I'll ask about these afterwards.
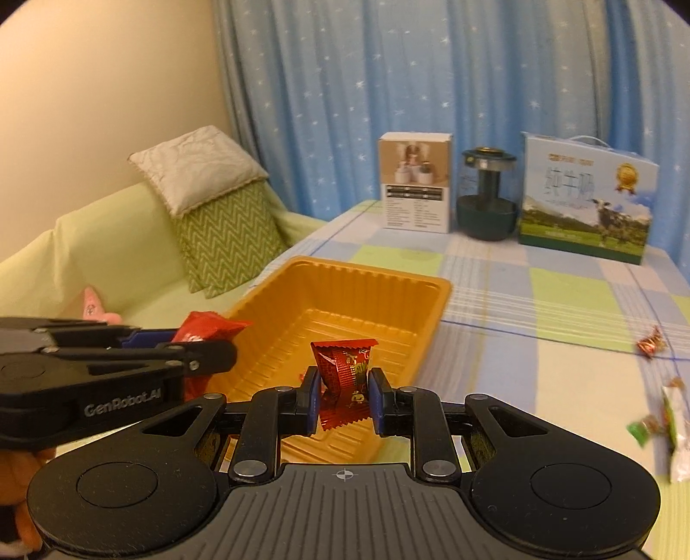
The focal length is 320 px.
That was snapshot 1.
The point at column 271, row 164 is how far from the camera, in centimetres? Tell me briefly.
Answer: 138.9 cm from the camera.
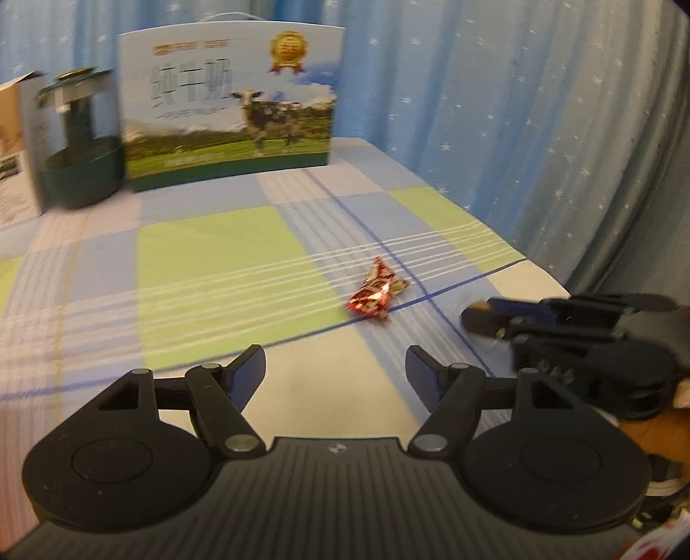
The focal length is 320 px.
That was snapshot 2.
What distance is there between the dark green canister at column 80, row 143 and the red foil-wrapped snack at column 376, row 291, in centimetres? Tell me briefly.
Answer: 38.5 cm or so.
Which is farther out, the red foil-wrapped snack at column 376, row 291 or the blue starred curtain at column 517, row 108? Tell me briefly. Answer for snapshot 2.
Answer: I'd go with the blue starred curtain.
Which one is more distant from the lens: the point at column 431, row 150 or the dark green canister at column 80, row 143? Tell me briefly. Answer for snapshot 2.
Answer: I'd go with the point at column 431, row 150.
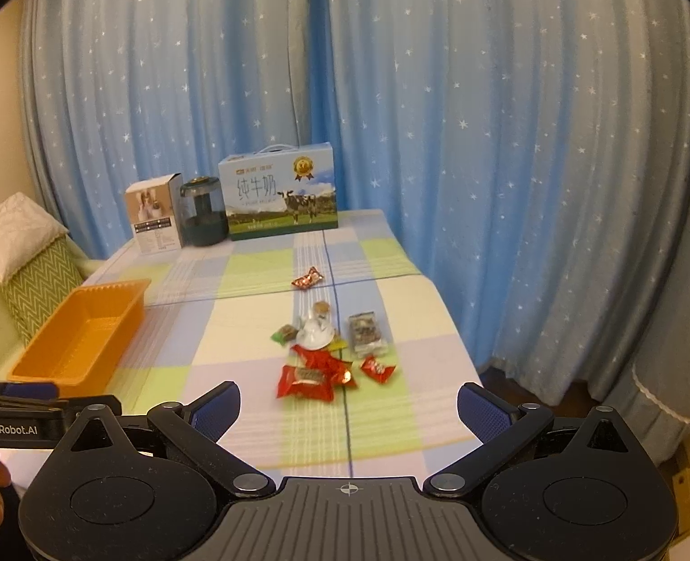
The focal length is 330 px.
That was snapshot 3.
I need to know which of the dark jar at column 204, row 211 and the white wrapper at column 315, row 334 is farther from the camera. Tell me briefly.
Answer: The dark jar is farther.
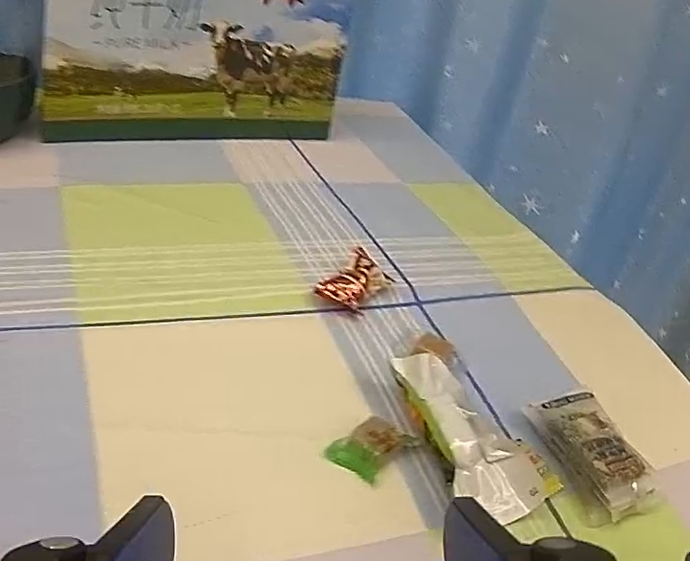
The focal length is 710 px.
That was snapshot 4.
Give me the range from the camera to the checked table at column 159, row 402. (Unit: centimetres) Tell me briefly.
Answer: About 35.6 cm from the camera.
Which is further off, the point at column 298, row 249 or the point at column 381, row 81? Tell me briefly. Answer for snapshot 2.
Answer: The point at column 381, row 81 is the more distant one.
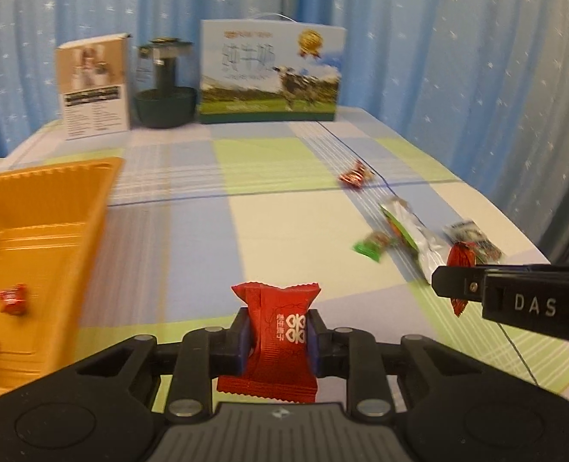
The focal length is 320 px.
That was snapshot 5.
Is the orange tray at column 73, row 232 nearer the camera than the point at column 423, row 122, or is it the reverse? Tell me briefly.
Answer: The orange tray at column 73, row 232 sits closer.
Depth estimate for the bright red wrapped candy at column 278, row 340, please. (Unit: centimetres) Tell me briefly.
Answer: Roughly 13.0 cm.
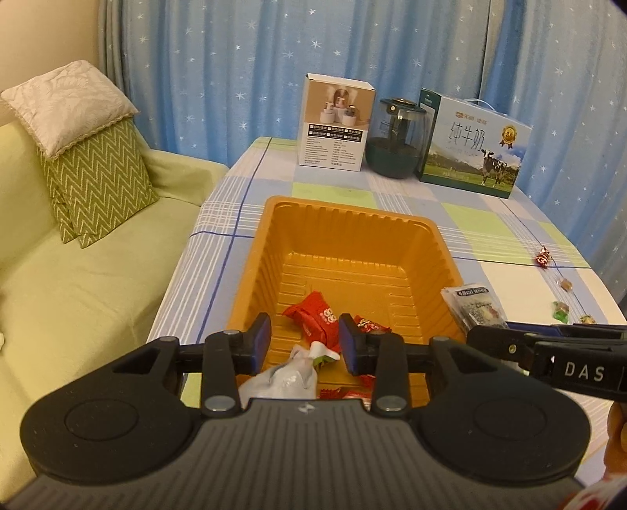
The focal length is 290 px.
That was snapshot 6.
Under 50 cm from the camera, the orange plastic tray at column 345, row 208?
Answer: yes
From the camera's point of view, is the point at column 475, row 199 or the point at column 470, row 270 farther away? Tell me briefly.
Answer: I think the point at column 475, row 199.
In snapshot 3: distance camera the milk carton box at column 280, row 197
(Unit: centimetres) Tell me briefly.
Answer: The camera is 78.6 cm from the milk carton box at column 280, row 197.
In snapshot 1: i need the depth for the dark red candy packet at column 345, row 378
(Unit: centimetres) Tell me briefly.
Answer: 13.7 cm, roughly.
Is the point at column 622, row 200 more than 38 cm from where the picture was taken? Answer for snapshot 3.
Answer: yes
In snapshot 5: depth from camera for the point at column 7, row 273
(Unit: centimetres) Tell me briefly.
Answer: Looks like 23.7 cm.
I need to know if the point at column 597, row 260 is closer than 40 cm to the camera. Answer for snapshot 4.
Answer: no
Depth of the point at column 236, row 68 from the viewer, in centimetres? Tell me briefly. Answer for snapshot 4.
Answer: Roughly 61.8 cm from the viewpoint.
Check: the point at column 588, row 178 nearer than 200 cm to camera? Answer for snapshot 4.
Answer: yes
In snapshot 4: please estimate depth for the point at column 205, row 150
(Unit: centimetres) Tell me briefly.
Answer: 62.0 cm or so.
